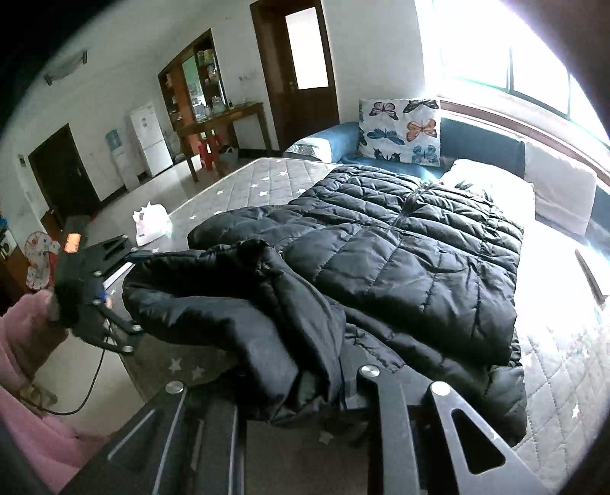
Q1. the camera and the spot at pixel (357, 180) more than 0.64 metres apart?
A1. nope

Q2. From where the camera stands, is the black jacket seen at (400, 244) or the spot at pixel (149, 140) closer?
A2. the black jacket seen at (400, 244)

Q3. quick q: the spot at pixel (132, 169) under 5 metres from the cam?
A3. yep

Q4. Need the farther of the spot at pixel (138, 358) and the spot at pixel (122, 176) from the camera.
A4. the spot at pixel (122, 176)

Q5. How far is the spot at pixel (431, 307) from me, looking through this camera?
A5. 0.21 metres

